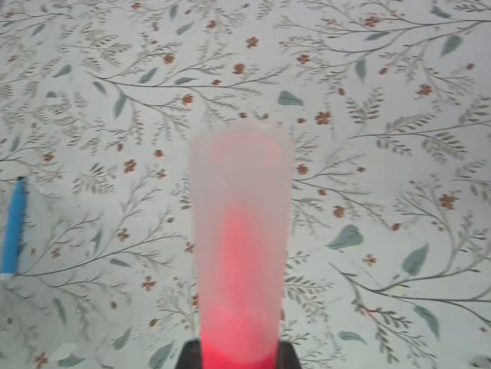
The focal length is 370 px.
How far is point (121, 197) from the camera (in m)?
0.439
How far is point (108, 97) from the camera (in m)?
0.510
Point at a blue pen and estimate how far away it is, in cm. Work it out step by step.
Position in the image: (15, 217)
Edge pixels: (7, 278), (22, 176)
Size in the image = √((22 - 7)² + (278 - 176)²) = 103 px
True size ≈ 12.0 cm
Depth = focal length × true size / size in the image = 370 × 12.0 / 103 = 43.1 cm
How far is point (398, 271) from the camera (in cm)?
32.9
